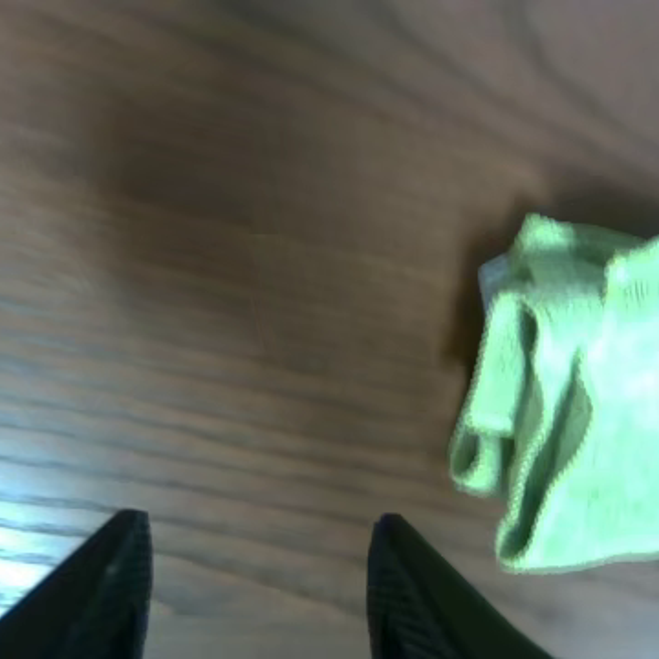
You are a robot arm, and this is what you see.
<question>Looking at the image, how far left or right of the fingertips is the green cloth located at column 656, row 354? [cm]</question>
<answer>14.4 cm to the right or so.</answer>
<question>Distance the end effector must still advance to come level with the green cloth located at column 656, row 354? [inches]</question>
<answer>Approximately 4.5 in.</answer>
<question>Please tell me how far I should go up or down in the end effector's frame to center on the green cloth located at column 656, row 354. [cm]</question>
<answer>You'd move 2.8 cm down.</answer>
